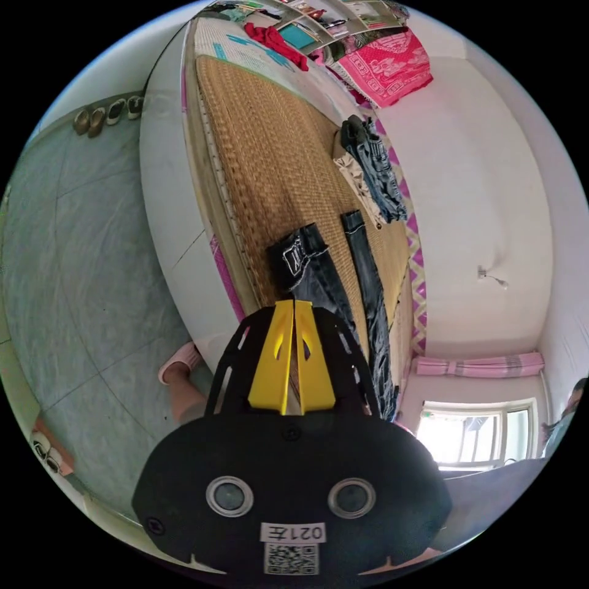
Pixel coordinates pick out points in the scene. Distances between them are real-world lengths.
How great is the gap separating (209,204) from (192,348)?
1178 millimetres

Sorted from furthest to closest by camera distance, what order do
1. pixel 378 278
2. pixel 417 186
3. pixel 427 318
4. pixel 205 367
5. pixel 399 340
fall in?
pixel 427 318, pixel 417 186, pixel 399 340, pixel 205 367, pixel 378 278

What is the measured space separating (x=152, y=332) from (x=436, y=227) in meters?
3.698

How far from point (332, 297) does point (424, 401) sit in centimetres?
337.8

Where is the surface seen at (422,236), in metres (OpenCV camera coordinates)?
(2.079, -1.032, 2.281)

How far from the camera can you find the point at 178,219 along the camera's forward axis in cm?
34.1

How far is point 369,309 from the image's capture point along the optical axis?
709mm

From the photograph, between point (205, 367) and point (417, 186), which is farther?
point (417, 186)

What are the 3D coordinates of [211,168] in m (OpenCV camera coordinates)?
(-0.150, -0.234, 0.234)

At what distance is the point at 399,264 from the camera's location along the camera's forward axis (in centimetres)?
159.0

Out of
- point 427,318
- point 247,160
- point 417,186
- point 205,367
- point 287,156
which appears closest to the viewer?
point 247,160

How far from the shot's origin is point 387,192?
0.725m

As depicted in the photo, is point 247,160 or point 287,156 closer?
point 247,160

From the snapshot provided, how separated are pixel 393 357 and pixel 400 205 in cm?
115.3

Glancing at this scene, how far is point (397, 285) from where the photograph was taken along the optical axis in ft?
4.514

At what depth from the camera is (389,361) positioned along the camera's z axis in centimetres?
107.6

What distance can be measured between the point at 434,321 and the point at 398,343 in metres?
2.123

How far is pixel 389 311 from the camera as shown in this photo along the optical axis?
105.5cm

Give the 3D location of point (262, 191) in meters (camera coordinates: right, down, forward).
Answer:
(-0.066, -0.216, 0.302)

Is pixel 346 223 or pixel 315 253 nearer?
pixel 315 253

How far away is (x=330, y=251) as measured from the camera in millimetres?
493

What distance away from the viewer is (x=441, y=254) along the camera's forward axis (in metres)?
2.191

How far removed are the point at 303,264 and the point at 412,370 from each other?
383.7 cm
